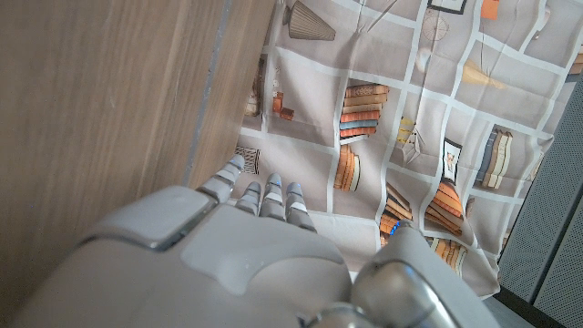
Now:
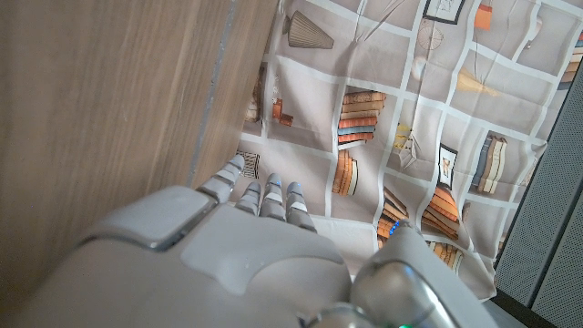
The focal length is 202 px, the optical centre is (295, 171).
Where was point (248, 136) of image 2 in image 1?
[247, 130]
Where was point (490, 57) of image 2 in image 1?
[497, 48]
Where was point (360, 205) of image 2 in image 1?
[362, 201]
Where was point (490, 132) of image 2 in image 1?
[495, 126]
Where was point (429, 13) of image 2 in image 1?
[434, 2]
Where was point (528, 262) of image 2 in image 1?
[531, 258]
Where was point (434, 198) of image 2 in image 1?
[437, 193]
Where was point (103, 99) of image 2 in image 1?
[85, 81]
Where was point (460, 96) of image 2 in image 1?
[465, 88]
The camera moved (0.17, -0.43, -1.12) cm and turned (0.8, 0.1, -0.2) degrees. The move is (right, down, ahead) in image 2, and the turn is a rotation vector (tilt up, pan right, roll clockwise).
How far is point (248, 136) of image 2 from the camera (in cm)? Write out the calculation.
Same point in image 1: (247, 130)
Lens distortion: small
Without the rotation = (247, 130) rotated by (-0.8, -0.1, 0.2) degrees = (247, 133)
Shift in y = 133 - 136 = -3 px, too small to triangulate
Depth ≈ 53.1 cm
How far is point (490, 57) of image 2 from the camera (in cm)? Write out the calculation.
Same point in image 1: (497, 48)
Lens distortion: small, but non-square pixels can throw off triangulation
Depth ≈ 54.5 cm
